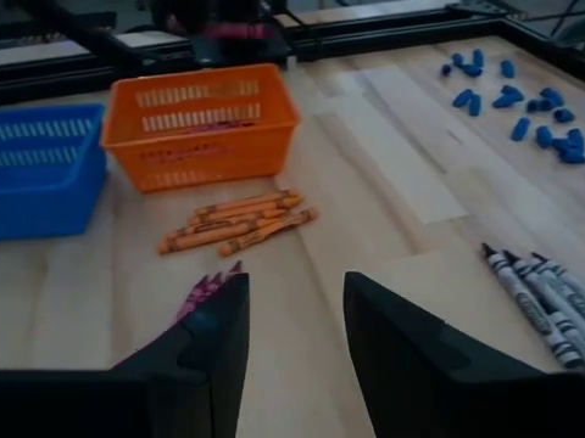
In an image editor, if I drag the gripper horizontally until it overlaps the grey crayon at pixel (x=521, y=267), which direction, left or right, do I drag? right
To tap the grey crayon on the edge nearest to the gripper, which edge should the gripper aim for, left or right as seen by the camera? left
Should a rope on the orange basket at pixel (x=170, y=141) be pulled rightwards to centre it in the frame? yes
